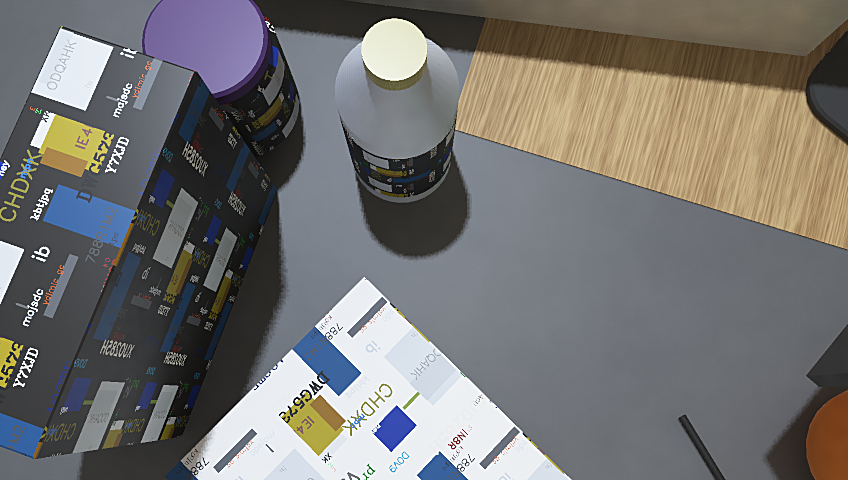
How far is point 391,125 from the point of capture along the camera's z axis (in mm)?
424

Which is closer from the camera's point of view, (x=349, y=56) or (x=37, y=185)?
(x=37, y=185)

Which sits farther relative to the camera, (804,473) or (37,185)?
(804,473)

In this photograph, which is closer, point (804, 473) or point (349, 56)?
point (349, 56)

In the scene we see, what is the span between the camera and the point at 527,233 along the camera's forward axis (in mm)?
550

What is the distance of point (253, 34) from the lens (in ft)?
1.499

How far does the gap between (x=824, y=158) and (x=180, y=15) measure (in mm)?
408

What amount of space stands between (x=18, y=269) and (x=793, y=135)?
46.6 cm

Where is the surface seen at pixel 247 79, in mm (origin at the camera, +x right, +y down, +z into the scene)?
(-93, -85, 454)

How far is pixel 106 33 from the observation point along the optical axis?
0.573 m

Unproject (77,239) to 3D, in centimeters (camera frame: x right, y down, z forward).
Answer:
(-13.6, 0.0, 33.8)

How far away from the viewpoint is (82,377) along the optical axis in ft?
1.123

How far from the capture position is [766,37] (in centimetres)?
55.2

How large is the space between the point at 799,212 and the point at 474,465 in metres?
0.265

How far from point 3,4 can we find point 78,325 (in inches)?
13.54

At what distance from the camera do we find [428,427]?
49.5 cm

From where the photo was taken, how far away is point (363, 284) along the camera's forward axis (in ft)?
1.673
